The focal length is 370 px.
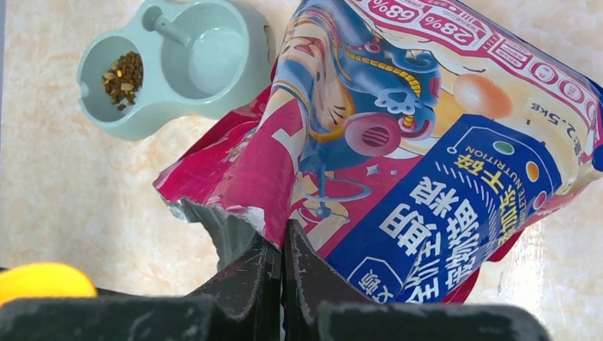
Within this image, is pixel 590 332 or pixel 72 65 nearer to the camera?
pixel 590 332

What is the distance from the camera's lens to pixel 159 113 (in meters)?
0.506

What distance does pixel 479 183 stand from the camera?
0.195m

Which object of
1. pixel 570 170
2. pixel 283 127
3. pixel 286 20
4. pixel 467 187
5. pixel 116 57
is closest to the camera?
pixel 283 127

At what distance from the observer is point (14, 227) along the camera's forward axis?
0.644 meters

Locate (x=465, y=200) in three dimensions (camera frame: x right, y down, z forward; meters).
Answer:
(0.083, 0.016, 0.190)

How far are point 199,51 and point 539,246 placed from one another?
0.471 meters

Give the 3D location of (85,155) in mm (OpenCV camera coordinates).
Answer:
(-351, -24, 590)

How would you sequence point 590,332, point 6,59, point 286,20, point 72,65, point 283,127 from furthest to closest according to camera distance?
point 6,59, point 72,65, point 286,20, point 590,332, point 283,127

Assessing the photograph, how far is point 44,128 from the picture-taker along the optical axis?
0.623m

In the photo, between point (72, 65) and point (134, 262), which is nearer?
point (134, 262)

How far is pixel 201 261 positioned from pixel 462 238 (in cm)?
40.4

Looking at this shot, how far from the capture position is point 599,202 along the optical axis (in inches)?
14.28

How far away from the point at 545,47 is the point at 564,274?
230mm

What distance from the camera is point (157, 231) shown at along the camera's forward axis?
1.765 ft

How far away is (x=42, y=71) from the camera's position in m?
0.629

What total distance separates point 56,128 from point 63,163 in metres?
0.063

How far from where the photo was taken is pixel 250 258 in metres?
0.099

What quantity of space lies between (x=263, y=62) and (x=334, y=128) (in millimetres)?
300

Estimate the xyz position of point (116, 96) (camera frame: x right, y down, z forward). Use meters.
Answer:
(-0.283, -0.113, 0.557)

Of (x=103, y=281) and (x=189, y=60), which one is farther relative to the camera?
(x=103, y=281)

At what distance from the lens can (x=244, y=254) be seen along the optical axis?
0.103 meters

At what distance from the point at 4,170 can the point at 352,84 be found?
2.393 ft
